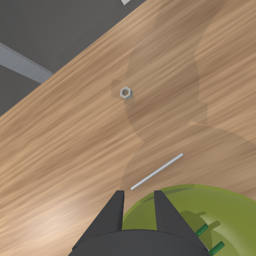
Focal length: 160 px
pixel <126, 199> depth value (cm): 20.9
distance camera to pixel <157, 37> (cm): 22.8
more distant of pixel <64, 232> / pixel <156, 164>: pixel <64, 232>
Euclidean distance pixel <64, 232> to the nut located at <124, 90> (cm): 23.0
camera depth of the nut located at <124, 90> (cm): 23.1
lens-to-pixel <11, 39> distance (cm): 173.9
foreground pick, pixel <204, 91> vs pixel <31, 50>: pixel <204, 91>
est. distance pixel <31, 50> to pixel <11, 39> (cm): 40.5
